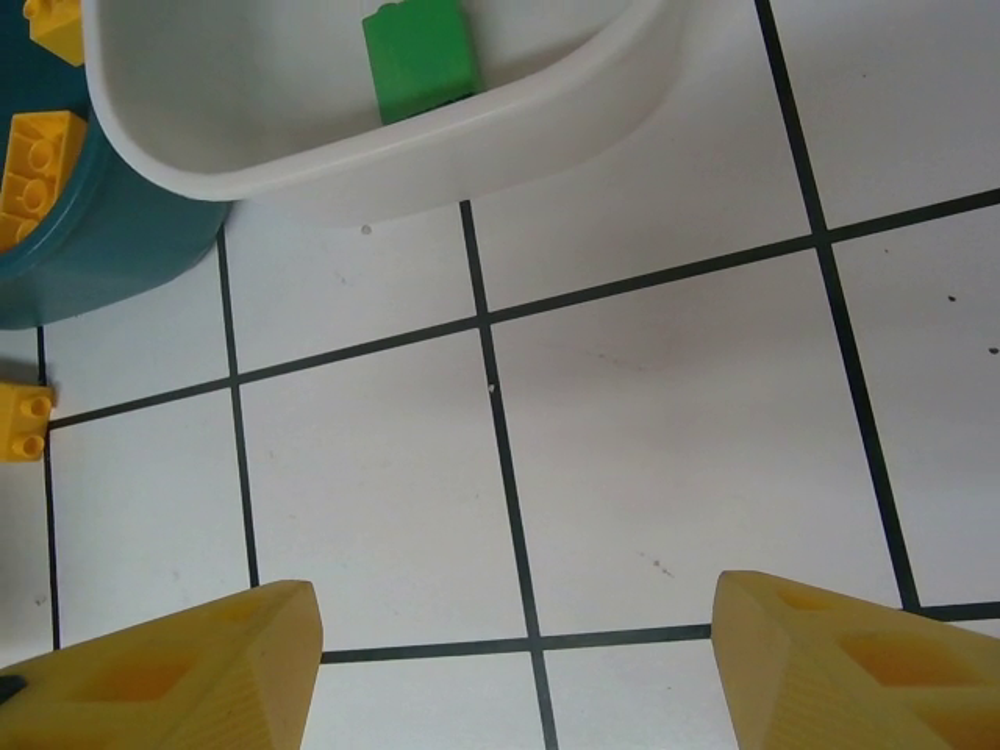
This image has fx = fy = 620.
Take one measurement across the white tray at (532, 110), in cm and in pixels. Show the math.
True size ≈ 15.3 cm
Edges: (96, 113), (652, 113)
Apparent size = 652 − 96 = 556 px
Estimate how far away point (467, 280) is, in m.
0.200
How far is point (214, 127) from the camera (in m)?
0.193
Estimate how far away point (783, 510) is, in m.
0.165
